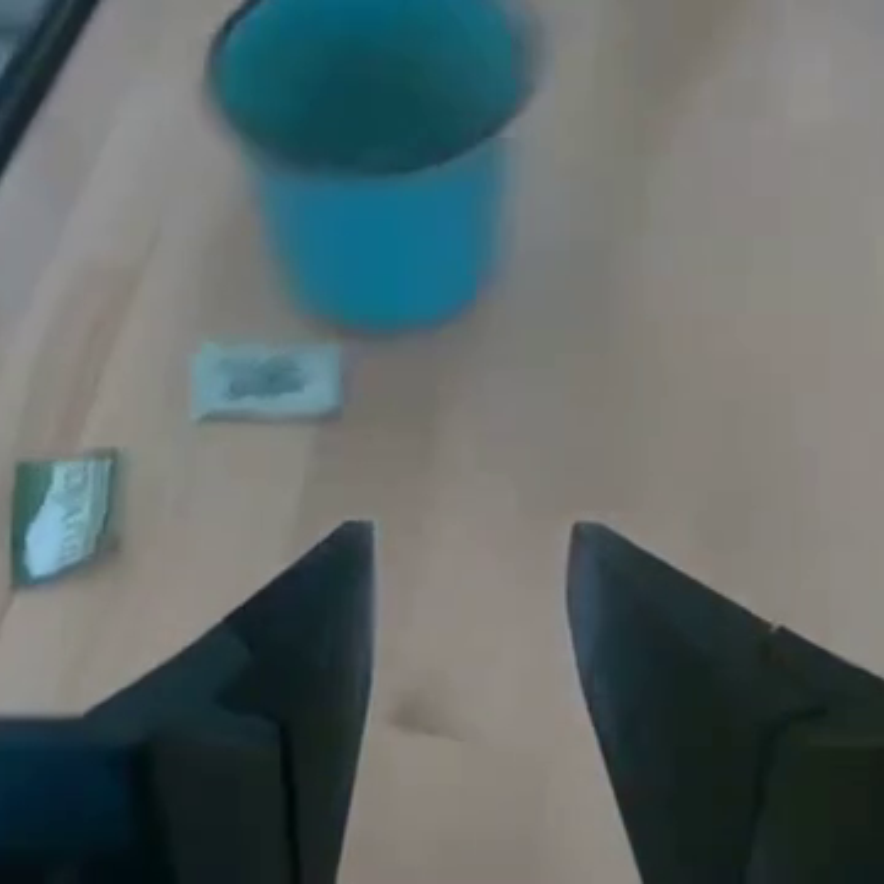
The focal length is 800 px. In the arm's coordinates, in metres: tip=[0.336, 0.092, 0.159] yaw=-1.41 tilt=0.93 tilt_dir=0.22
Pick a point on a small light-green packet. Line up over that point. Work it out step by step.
Small light-green packet: pixel (62, 499)
Going straight down, the gripper lands at: (467, 777)
Offset right in the image ≈ -0.142 m
Offset up in the image ≈ 0.093 m
Image right, in the arm's axes = (cos(yaw), sin(yaw)) = (cos(-1.41), sin(-1.41)) = (0.160, -0.987)
Image up, in the arm's axes = (-sin(yaw), cos(yaw)) = (0.987, 0.160)
Move = offset right * image right + offset up * image up = -0.142 * (0.160, -0.987) + 0.093 * (0.987, 0.160) = (0.069, 0.155) m
Goal = tip + move = (0.336, 0.092) + (0.069, 0.155) = (0.405, 0.247) m
Distance to move = sqrt(0.069^2 + 0.155^2) = 0.170 m
Lined up already (within 0.02 m)? 0.170 >= 0.02, so no
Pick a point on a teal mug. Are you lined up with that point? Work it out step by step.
Teal mug: pixel (367, 89)
Going straight down, the gripper lands at: (467, 777)
Offset right in the image ≈ -0.028 m
Offset up in the image ≈ 0.238 m
Image right, in the arm's axes = (cos(yaw), sin(yaw)) = (cos(-1.41), sin(-1.41)) = (0.160, -0.987)
Image up, in the arm's axes = (-sin(yaw), cos(yaw)) = (0.987, 0.160)
Move = offset right * image right + offset up * image up = -0.028 * (0.160, -0.987) + 0.238 * (0.987, 0.160) = (0.230, 0.066) m
Goal = tip + move = (0.336, 0.092) + (0.230, 0.066) = (0.566, 0.158) m
Distance to move = sqrt(0.230^2 + 0.066^2) = 0.239 m
Lined up (within 0.02 m)? 0.239 >= 0.02, so no
